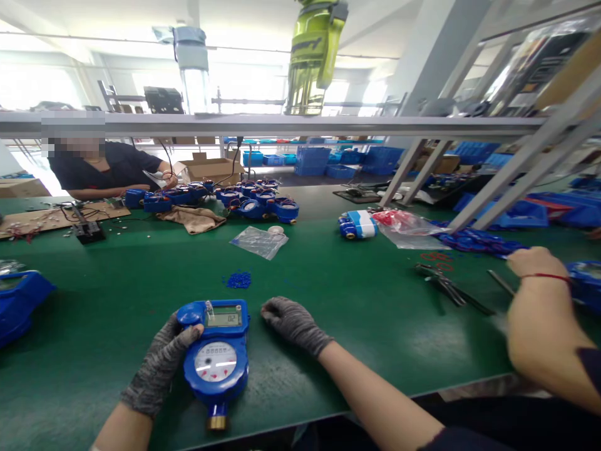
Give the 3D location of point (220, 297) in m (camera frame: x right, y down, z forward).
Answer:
(-0.191, 0.231, 0.439)

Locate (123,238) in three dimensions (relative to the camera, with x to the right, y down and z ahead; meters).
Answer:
(-0.656, 0.065, 0.580)

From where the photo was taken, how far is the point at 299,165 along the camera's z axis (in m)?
4.482

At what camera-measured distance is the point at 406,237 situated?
2.967 ft

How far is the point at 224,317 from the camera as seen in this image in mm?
299

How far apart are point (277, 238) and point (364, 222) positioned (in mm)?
322

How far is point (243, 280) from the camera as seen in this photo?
50.1 centimetres

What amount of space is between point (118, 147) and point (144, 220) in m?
0.572

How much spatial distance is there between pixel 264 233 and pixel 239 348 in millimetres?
460

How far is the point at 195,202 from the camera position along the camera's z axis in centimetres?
92.1

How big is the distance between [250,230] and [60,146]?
1002 mm

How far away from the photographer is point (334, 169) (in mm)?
5709

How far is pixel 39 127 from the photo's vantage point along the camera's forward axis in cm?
54.6

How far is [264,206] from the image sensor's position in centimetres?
81.4

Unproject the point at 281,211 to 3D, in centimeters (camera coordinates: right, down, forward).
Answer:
(-8.4, -7.5, 81.4)

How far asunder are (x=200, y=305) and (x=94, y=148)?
112.4cm

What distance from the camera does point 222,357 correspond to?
0.258 meters
